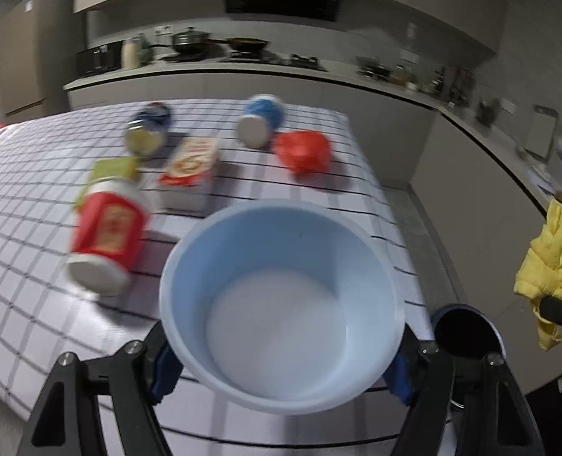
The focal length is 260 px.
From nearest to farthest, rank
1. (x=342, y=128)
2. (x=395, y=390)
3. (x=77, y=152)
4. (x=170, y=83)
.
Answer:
(x=395, y=390) < (x=77, y=152) < (x=342, y=128) < (x=170, y=83)

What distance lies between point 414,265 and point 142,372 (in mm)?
1462

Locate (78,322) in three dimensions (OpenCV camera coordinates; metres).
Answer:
(-0.152, 0.071, 0.136)

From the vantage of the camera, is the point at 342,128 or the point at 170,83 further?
the point at 170,83

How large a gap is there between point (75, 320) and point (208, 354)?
0.14m

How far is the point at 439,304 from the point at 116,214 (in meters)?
1.41

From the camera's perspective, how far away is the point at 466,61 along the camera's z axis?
1.35m

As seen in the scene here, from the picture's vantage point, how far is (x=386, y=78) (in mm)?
1479

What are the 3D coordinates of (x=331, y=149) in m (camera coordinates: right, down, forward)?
(0.061, -0.095, 0.292)

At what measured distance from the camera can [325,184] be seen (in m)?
0.29

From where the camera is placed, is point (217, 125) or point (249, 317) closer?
point (249, 317)

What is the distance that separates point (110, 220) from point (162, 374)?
0.13 metres

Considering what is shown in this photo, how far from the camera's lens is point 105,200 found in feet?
0.51

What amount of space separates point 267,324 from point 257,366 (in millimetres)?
19

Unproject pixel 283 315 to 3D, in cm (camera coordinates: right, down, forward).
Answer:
(0.1, 3.7, 10.3)

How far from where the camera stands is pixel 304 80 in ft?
4.32

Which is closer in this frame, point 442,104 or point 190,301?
point 190,301

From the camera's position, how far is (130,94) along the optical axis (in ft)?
4.38

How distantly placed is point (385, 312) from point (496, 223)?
4.133ft

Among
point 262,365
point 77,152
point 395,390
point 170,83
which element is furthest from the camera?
point 170,83

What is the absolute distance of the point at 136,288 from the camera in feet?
0.55

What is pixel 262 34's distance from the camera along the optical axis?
1473mm

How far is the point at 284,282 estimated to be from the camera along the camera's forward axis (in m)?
0.11
